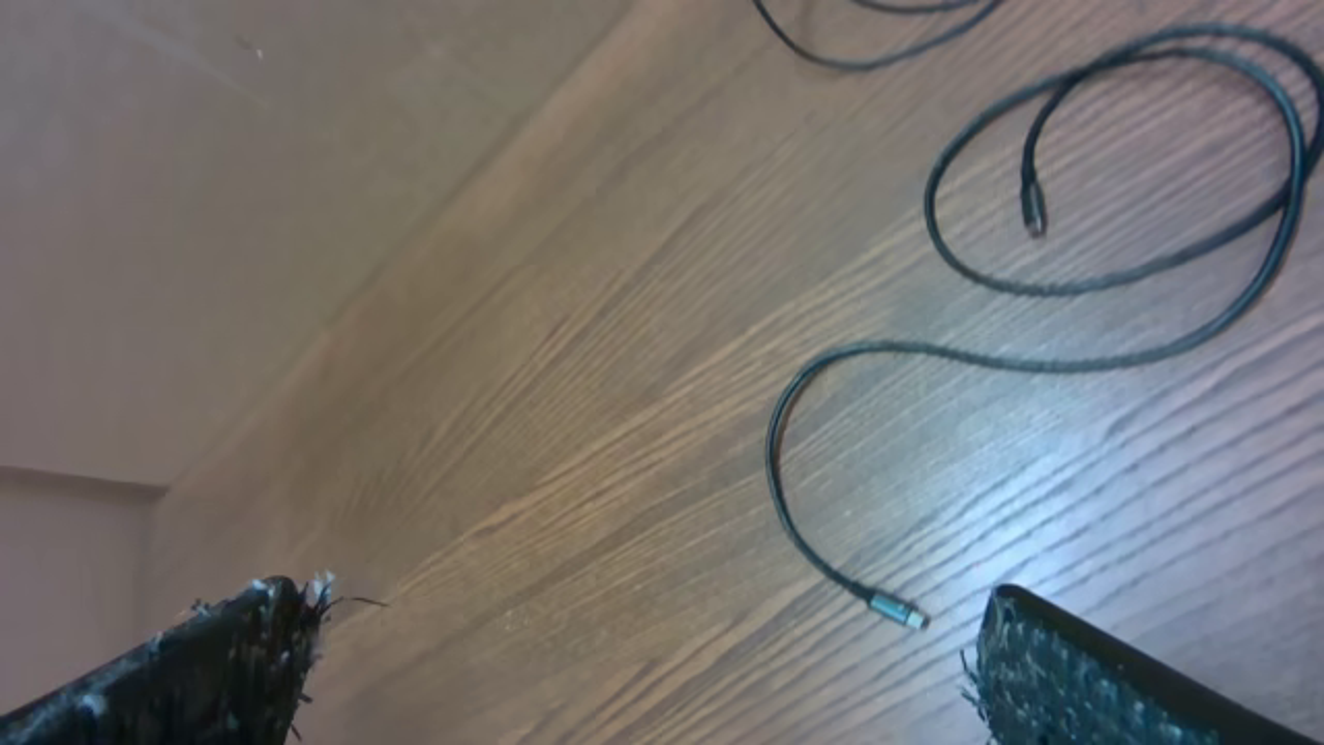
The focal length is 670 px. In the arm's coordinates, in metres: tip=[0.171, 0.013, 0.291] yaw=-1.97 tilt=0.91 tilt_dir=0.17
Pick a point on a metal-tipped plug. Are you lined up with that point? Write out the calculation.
Metal-tipped plug: pixel (890, 607)
Going straight down, the gripper lands at: (1006, 588)
Error right in the image ≈ -0.058 m
Error up in the image ≈ -0.011 m
Image right, in the arm's axes = (cos(yaw), sin(yaw)) = (cos(-1.97), sin(-1.97)) = (-0.389, -0.921)
Image up, in the arm's axes = (-sin(yaw), cos(yaw)) = (0.921, -0.389)
Move = error right × image right + error up × image up = -0.058 × (-0.389, -0.921) + (-0.011) × (0.921, -0.389) = (0.012, 0.058) m
New position = tip + move = (0.171, 0.013) + (0.012, 0.058) = (0.183, 0.071) m
Length of the move = √(0.012² + 0.058²) = 0.059 m
Lined up (within 0.02 m)? 0.059 ≥ 0.02, so no
